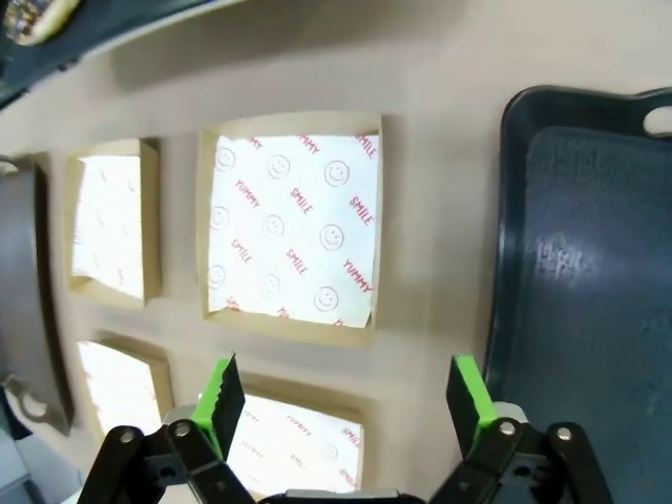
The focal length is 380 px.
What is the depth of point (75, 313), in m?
0.379
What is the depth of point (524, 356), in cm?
22.5
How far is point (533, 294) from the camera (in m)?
0.219
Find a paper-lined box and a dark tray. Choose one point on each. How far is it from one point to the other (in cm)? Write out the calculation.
Paper-lined box: at (292, 225), depth ≈ 27.1 cm
Dark tray: at (588, 264), depth ≈ 20.5 cm
Difference in the image plane ≈ 19.4 cm
Depth difference = 27.1 - 20.5 = 6.6 cm
Distance = √(difference in the image plane² + depth difference²) = √(19.4² + 6.6²) = 20.5 cm
